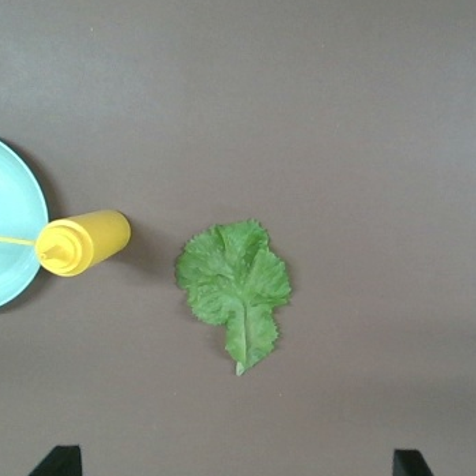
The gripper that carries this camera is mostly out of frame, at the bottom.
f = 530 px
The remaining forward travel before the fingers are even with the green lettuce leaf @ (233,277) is 41.3 centimeters.
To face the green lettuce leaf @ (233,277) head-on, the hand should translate 3.3 centimeters to the left and 0.3 centimeters up.
